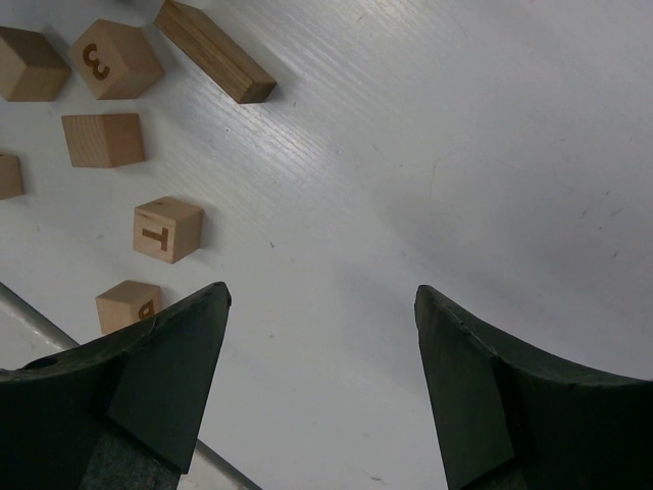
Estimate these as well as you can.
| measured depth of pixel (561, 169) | 19.8 cm. |
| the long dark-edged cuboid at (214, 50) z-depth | 19.5 cm. |
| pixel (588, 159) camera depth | 19.3 cm. |
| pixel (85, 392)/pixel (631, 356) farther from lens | Pixel (631, 356). |
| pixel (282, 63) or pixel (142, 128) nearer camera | Pixel (282, 63). |
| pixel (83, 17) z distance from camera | 23.8 cm. |
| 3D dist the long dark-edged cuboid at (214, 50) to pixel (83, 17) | 11.0 cm. |
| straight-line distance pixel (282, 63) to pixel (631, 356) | 25.0 cm. |
